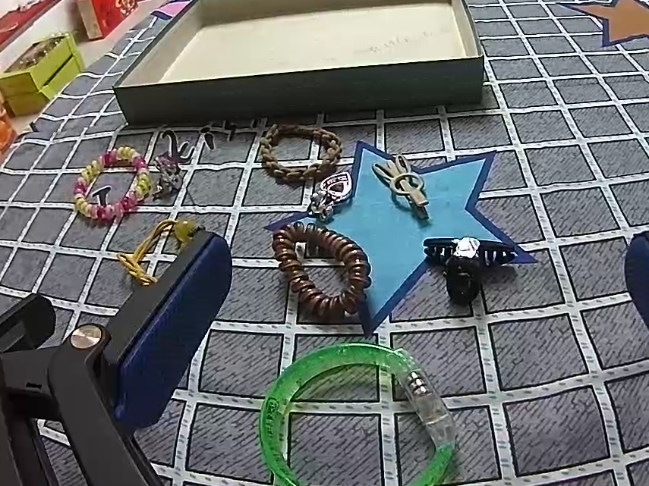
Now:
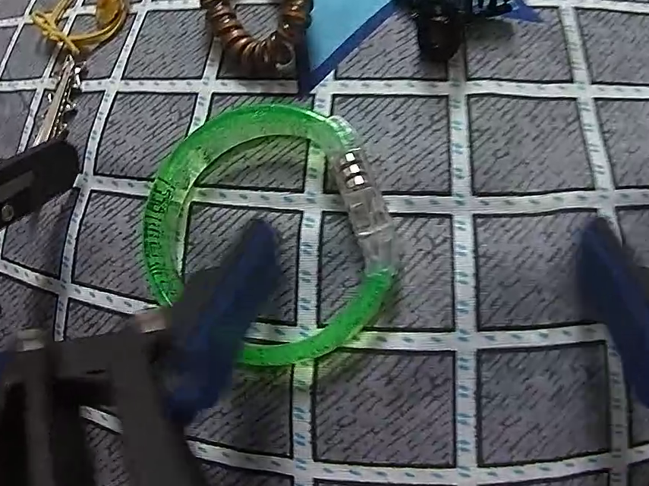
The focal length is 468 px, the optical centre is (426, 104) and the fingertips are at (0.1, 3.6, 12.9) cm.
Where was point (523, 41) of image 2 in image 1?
[524, 279]
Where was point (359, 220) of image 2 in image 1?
[425, 415]
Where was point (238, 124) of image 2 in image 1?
[324, 359]
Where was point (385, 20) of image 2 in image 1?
[422, 276]
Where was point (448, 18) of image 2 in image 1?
[468, 273]
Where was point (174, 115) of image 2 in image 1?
[266, 350]
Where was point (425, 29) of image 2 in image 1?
[452, 281]
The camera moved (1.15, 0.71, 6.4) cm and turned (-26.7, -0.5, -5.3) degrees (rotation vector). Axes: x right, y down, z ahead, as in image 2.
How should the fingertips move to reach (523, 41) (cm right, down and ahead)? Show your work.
Same point in image 1: (524, 279)
Lens distortion: too large to triangulate
Depth by eye: about 16.1 cm
Right of the camera = (x - centre x) * depth / focal length = (523 - 426) * 16.1 / 468 = 3.3 cm
Down from the camera = (y - centre y) * depth / focal length = (41 - 104) * 16.1 / 468 = -2.2 cm
Offset = (right, down, depth) - fingertips = (3.3, -2.2, 16.1) - (0.1, 3.6, 12.9) = (3.2, -5.8, 3.2) cm
Is that point where the fingertips would close? no
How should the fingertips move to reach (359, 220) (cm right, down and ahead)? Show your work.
Same point in image 1: (425, 415)
Lens distortion: too large to triangulate
Depth by eye: about 11.7 cm
Right of the camera = (x - centre x) * depth / focal length = (359 - 426) * 11.7 / 468 = -1.7 cm
Down from the camera = (y - centre y) * depth / focal length = (220 - 104) * 11.7 / 468 = 2.9 cm
Offset = (right, down, depth) - fingertips = (-1.7, 2.9, 11.7) - (0.1, 3.6, 12.9) = (-1.8, -0.7, -1.2) cm
Is that point where the fingertips would close? yes
